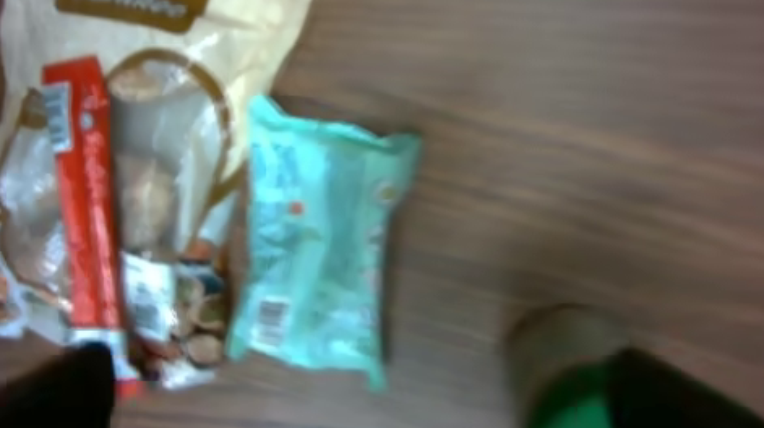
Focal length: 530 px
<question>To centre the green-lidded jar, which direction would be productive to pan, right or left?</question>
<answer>right</answer>
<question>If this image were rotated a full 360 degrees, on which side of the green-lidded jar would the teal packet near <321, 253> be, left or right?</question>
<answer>left</answer>
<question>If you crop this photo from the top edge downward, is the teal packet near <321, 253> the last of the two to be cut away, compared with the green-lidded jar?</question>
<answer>no</answer>
